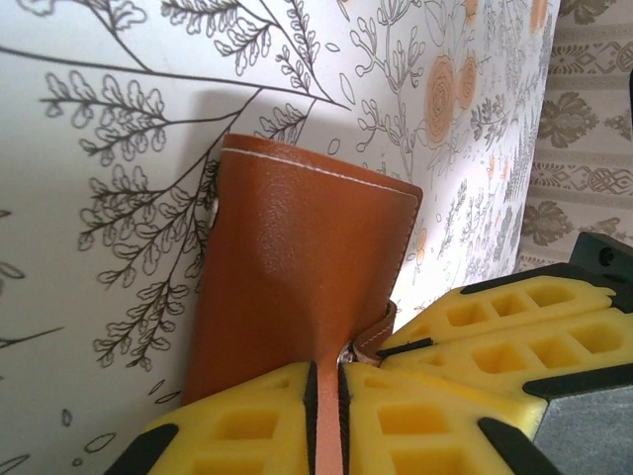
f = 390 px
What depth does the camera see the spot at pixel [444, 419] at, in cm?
6.6 centimeters.
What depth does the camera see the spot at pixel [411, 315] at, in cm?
20.3 centimeters.
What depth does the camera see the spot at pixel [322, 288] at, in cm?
9.1 centimeters.
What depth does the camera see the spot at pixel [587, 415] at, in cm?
7.8 centimeters.
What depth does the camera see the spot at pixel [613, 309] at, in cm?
9.8 centimeters.
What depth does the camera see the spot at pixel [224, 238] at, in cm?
7.6 centimeters.
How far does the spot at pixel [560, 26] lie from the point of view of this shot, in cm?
44.4 centimeters.
